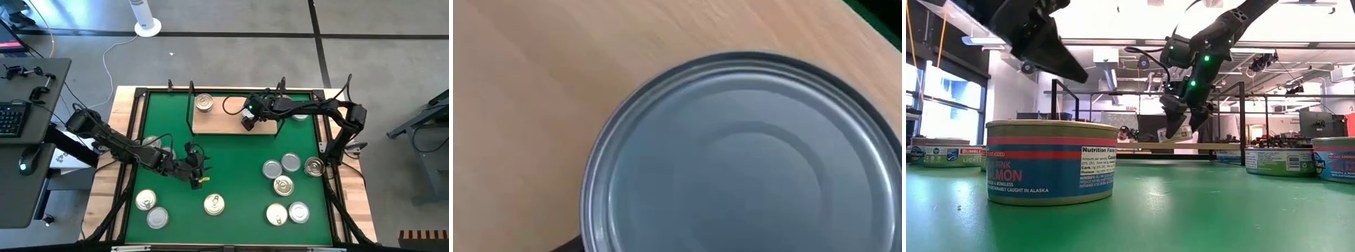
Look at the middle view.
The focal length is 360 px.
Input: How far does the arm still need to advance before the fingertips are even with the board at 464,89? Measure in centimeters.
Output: Around 3.9 centimeters to go.
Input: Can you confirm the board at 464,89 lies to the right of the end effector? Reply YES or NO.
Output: NO
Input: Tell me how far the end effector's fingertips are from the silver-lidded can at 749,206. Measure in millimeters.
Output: Estimated at 23 millimeters.
